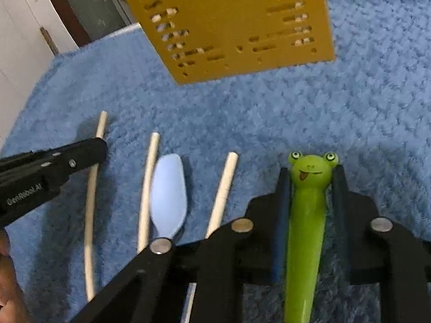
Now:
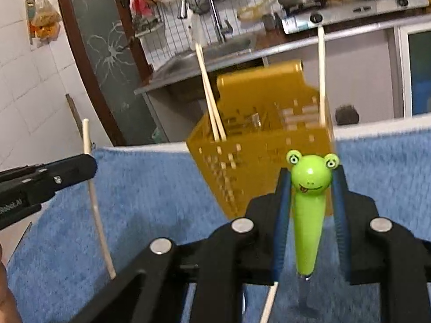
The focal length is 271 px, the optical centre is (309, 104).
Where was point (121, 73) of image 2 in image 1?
out of view
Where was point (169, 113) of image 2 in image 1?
hidden
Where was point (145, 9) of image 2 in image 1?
out of view
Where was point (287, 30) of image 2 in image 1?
out of view
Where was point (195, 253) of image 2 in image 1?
on the gripper
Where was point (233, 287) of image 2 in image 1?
on the gripper
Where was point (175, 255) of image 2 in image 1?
on the gripper
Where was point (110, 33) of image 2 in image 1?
out of view
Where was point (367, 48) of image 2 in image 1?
out of view
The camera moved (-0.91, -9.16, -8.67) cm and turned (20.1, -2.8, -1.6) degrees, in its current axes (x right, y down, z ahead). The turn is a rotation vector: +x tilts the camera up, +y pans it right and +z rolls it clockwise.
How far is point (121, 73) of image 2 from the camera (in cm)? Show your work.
Match in image 1: out of view, so can't triangulate
Estimated depth ≈ 157.7 cm
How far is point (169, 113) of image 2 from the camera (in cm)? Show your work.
Match in image 1: hidden, so can't triangulate
Estimated depth ≈ 123.7 cm
